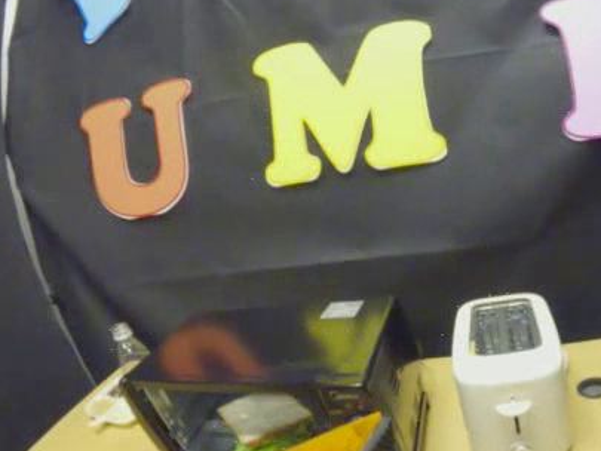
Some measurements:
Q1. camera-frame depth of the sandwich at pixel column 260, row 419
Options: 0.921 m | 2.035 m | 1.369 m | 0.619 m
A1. 0.619 m

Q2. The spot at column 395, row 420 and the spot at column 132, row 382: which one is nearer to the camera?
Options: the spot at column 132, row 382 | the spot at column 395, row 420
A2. the spot at column 395, row 420

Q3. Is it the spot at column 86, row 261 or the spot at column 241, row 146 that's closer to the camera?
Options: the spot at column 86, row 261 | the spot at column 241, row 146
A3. the spot at column 241, row 146

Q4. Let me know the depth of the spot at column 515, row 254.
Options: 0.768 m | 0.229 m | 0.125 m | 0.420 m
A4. 0.768 m

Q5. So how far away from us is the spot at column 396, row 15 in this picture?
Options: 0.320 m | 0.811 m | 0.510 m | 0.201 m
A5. 0.811 m

